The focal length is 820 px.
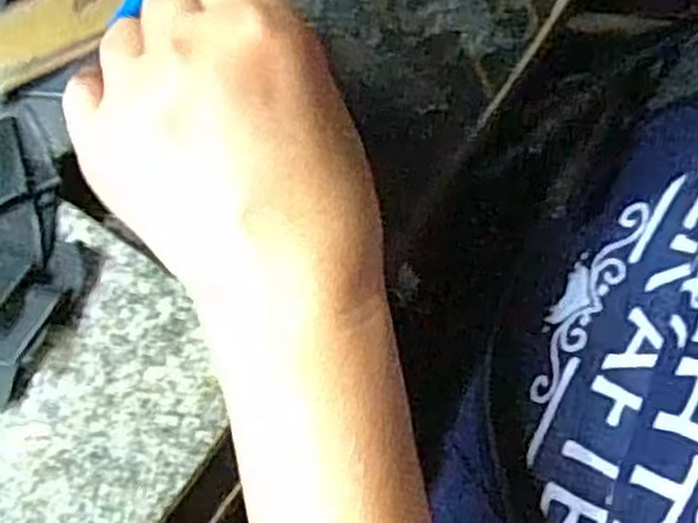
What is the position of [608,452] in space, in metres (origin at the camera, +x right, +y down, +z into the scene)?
(0.089, 0.066, 0.288)

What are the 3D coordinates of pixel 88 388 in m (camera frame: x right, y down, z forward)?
(-0.090, 0.044, 0.274)

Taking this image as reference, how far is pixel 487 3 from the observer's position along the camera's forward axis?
12.87 inches

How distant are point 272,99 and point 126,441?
0.13 metres

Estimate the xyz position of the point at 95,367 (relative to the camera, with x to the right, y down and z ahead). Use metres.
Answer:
(-0.088, 0.037, 0.276)

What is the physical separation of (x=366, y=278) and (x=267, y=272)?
0.093 feet

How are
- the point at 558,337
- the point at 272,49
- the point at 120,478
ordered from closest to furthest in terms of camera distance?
the point at 272,49 < the point at 120,478 < the point at 558,337

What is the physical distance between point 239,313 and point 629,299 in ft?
0.48

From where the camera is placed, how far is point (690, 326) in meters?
0.25

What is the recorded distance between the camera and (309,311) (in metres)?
0.23

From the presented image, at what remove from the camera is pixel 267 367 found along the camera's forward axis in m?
0.23

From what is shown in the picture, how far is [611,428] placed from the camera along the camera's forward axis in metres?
0.29

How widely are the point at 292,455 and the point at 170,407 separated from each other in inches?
2.44

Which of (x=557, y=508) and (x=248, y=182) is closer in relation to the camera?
(x=248, y=182)

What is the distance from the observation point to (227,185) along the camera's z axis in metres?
0.22

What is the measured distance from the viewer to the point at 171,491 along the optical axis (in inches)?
10.54

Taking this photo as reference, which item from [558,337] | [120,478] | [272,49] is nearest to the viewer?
[272,49]

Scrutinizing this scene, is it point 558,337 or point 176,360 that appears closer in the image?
point 176,360

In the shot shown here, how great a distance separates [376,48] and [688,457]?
0.18 m

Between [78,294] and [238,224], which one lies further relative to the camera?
[78,294]

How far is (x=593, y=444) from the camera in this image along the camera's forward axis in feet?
0.96

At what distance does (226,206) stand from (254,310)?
0.099 feet

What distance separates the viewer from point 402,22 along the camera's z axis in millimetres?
325
